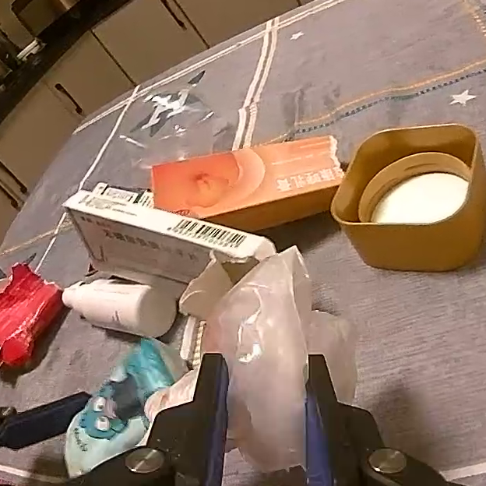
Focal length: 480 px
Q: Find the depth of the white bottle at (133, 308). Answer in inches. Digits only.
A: 9.6
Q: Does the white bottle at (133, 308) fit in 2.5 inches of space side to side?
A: Yes
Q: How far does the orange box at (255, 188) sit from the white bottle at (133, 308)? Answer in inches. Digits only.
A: 3.5
